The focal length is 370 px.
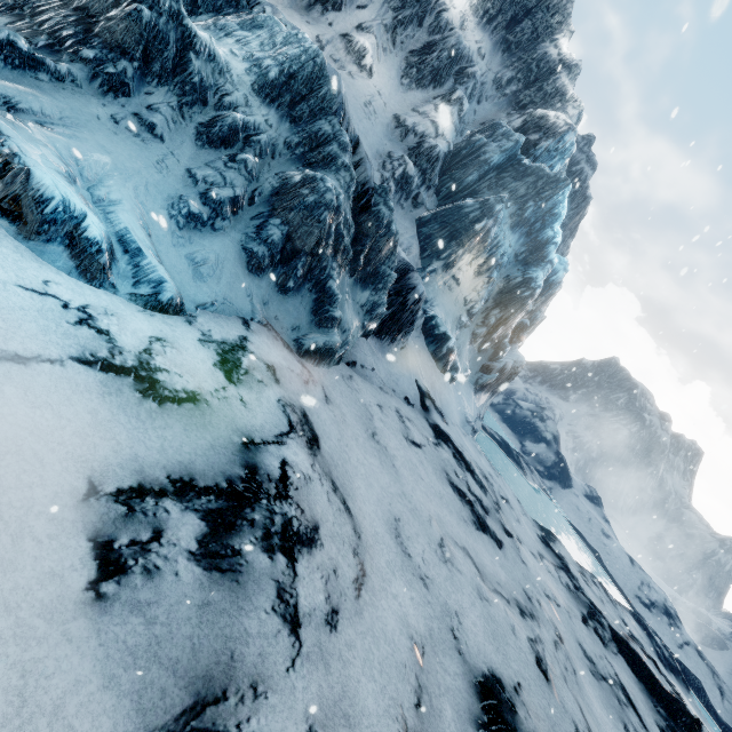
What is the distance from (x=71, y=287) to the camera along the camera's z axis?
15.2 feet

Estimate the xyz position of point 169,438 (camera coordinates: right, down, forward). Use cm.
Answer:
(-231, 86, 432)

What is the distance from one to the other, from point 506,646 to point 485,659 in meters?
1.17

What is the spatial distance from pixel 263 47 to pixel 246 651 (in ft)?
39.9

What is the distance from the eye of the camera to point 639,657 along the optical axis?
13.3 m

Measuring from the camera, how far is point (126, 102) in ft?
21.9

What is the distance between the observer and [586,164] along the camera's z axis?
36.0 m

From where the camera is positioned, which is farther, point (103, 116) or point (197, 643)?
point (103, 116)

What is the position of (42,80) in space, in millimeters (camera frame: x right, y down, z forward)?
(-5114, -4517, 5793)

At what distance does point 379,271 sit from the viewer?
1227 centimetres

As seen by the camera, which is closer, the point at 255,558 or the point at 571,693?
the point at 255,558

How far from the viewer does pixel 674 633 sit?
1383 inches

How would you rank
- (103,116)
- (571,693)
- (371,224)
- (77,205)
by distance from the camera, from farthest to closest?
(371,224), (571,693), (103,116), (77,205)

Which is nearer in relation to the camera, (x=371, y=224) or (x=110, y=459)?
(x=110, y=459)

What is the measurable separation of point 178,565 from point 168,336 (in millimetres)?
3218

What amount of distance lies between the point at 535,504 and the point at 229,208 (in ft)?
99.1

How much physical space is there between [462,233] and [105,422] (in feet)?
66.6

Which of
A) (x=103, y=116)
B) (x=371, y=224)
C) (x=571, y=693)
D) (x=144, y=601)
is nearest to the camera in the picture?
(x=144, y=601)

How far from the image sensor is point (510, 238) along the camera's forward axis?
23547 mm

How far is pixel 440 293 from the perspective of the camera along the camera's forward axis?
2106 cm

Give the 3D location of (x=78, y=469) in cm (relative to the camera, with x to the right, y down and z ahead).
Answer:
(-268, 97, 341)

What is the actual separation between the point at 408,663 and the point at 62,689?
13.4ft

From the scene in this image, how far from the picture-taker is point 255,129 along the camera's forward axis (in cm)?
862
